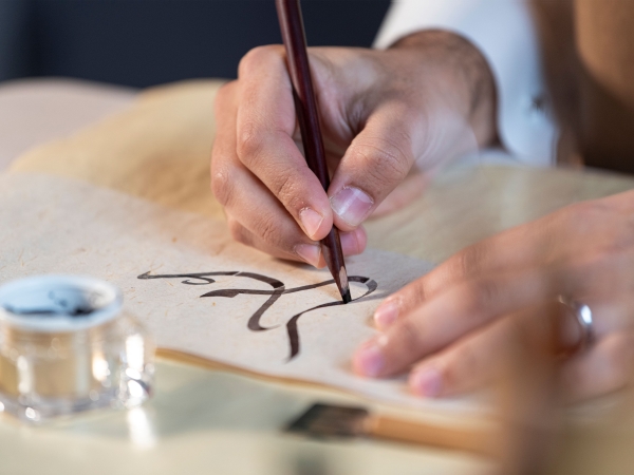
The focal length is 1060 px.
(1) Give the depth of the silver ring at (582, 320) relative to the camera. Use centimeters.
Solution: 38.7
